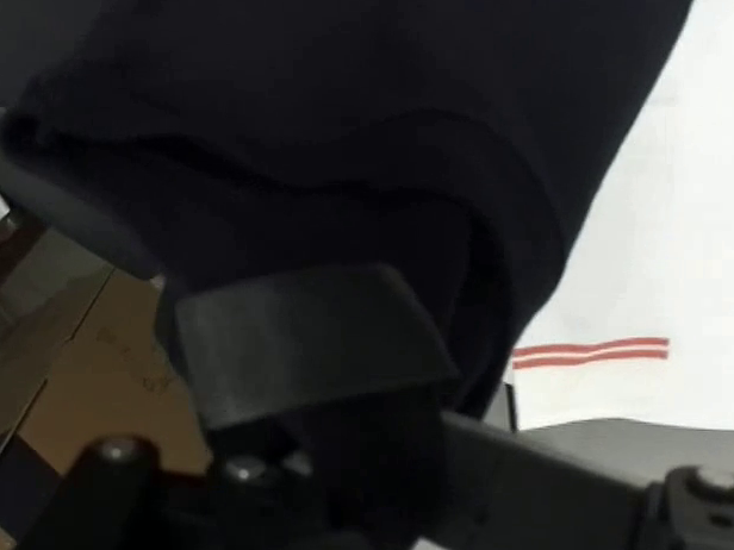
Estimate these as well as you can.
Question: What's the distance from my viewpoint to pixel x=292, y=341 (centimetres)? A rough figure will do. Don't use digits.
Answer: Fifteen centimetres

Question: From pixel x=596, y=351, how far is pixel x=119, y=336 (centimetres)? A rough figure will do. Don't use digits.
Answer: Ninety-eight centimetres

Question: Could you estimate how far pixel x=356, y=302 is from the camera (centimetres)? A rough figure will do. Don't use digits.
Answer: Sixteen centimetres

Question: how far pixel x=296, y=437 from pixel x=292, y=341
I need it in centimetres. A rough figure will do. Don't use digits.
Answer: Two centimetres

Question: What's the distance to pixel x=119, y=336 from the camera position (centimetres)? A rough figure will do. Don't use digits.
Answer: One hundred fifty-nine centimetres

